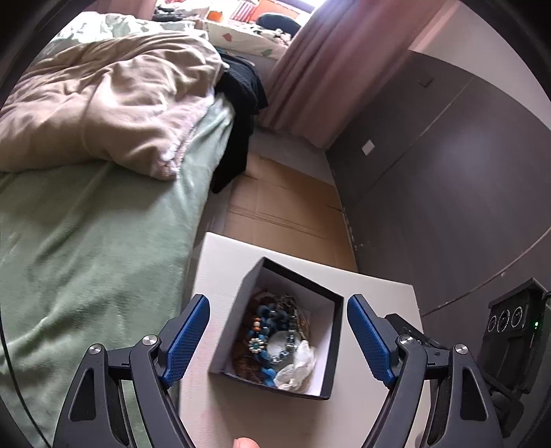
1. What's the z-distance of point (x=356, y=233) from the camera in centimetres? Return JSON.
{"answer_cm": 112}
2. Distance from point (x=293, y=368) to point (x=289, y=114) in centimetres? Return JSON.
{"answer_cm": 151}
3. How far does the camera sit from point (x=289, y=114) in centimetres? Return JSON.
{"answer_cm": 130}
4. In this photo, does point (x=255, y=128) lie less than 200 cm from the point the shot was taken from? Return JSON.
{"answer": true}
5. Estimate the extra distance from the camera to point (x=326, y=315) compared with point (x=293, y=368). Answer in centimetres. Return JSON.
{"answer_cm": 6}
6. Need to know the nearer one: point (x=278, y=131) or point (x=351, y=195). Return JSON.
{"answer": "point (x=351, y=195)"}
7. Checking: how far is point (x=255, y=128) from point (x=326, y=315) in centimetres? Return JSON.
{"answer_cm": 145}
8. Can you estimate how far point (x=351, y=195) is from point (x=278, y=131) in centimetres? Return JSON.
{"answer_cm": 72}
